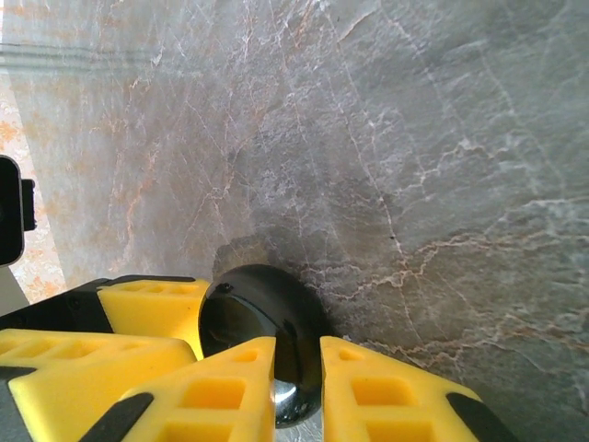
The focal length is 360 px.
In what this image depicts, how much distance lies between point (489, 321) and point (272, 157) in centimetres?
7.1

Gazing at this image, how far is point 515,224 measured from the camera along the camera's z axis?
0.203 ft

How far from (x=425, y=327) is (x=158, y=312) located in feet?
0.338

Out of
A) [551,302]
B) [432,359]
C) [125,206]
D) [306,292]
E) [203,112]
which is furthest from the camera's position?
[125,206]

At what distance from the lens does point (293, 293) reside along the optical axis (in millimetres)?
100

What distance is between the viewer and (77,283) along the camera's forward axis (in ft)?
1.579

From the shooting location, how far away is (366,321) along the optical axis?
0.094 m

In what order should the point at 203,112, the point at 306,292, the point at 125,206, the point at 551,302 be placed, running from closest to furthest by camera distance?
the point at 551,302 < the point at 306,292 < the point at 203,112 < the point at 125,206

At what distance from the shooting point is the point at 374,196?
0.084 metres

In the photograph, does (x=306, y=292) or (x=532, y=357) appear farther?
(x=306, y=292)

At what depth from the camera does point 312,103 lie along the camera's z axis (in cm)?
9.2

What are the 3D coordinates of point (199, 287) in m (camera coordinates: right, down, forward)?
(-0.041, 0.029, 0.148)

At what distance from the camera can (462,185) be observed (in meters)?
0.068

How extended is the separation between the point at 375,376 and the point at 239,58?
9.5 cm

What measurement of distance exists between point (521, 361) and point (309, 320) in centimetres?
4.9

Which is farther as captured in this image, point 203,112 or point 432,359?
point 203,112

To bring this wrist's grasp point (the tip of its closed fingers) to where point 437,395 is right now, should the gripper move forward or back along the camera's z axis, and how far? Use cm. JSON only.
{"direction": "back", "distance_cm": 3.1}

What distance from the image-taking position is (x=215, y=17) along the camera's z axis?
115 millimetres

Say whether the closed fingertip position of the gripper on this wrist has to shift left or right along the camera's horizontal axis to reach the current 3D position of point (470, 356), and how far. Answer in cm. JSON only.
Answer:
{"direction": "right", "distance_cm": 3.5}

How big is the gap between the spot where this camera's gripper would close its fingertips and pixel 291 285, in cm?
1.8

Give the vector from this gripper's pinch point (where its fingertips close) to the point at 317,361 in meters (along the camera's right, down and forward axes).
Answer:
(0.005, 0.003, 0.002)

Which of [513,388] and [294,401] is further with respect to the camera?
[294,401]

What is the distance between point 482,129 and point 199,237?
0.413ft

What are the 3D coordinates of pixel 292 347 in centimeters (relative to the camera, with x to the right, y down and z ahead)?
(-0.2, 3.4, 9.3)

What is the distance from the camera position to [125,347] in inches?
3.73

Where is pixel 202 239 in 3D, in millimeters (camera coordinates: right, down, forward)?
(-42, 10, 157)
